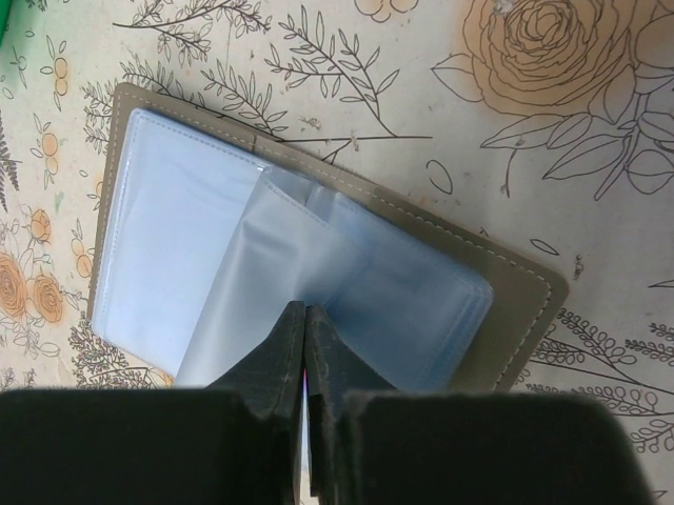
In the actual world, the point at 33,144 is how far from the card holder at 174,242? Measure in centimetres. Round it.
I get 12 cm.
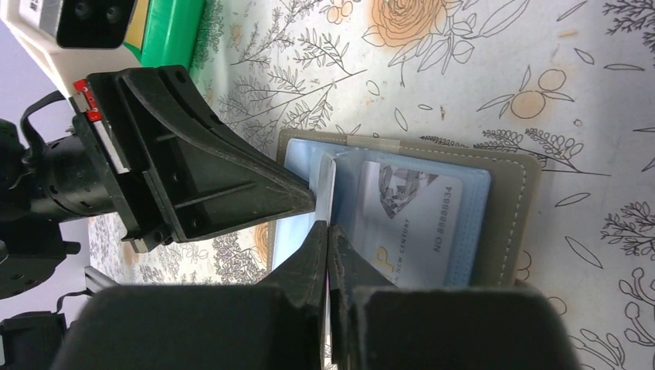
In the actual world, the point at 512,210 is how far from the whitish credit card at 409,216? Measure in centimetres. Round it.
I get 4 cm.
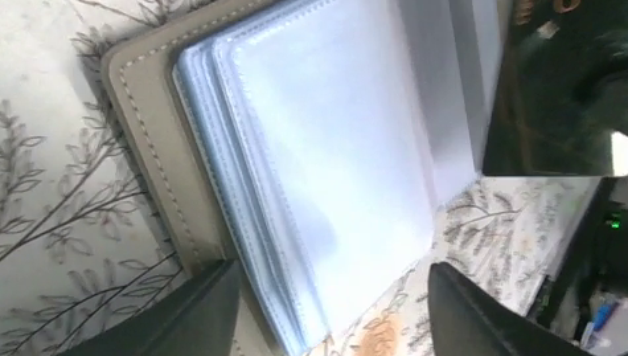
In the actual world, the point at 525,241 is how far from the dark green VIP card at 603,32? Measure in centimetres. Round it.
I get 18 cm.
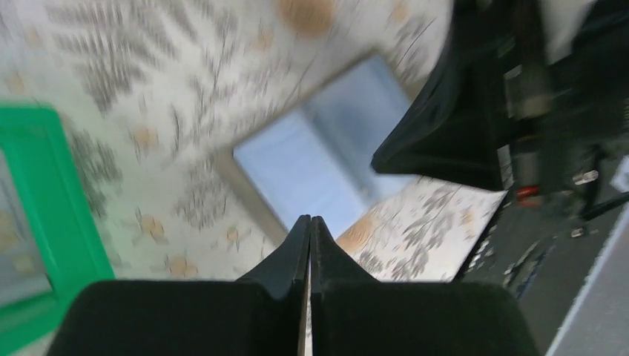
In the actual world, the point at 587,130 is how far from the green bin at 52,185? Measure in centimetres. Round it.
I get 26 cm.
